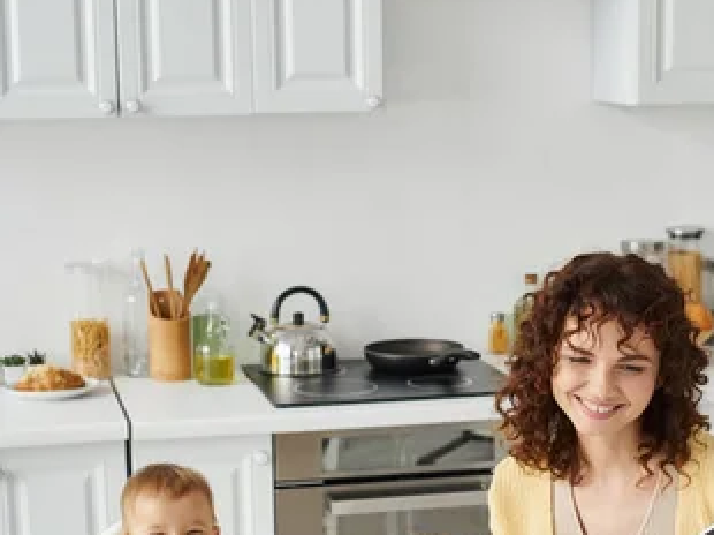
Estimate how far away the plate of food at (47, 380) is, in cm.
380.9
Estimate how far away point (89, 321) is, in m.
4.020
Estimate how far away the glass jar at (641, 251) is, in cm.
435.5
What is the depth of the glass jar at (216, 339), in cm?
394.3
